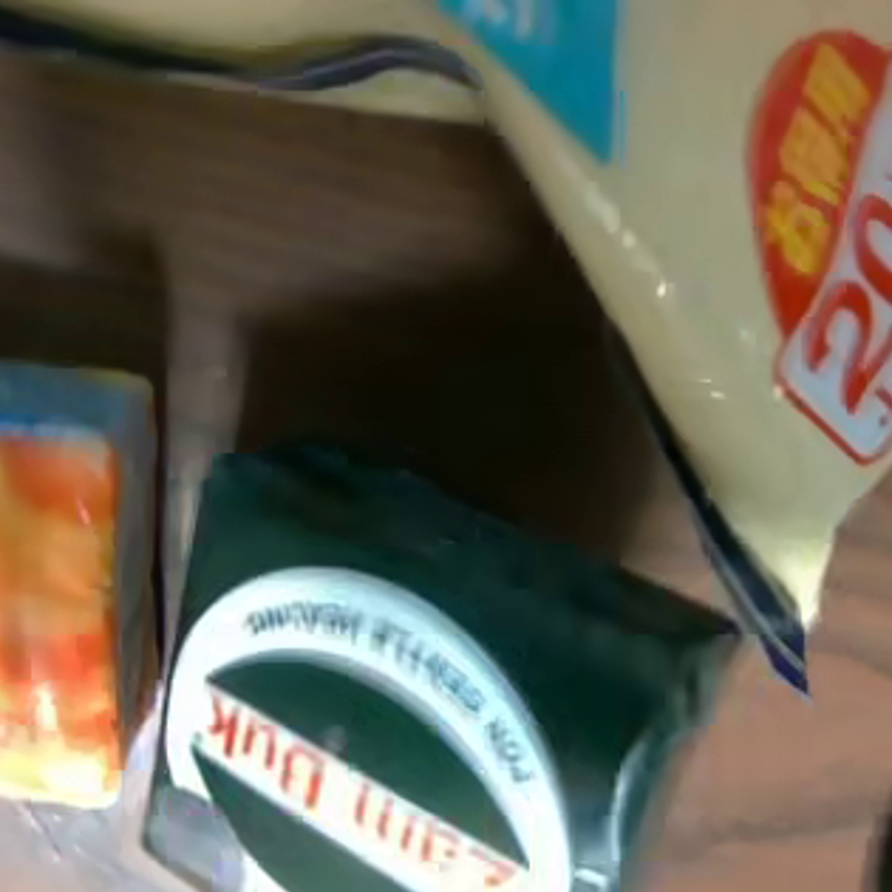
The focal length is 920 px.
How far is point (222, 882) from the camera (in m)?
0.11
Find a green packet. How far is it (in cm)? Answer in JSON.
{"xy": [443, 683], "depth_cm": 9.7}
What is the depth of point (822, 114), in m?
0.08
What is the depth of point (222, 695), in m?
0.10
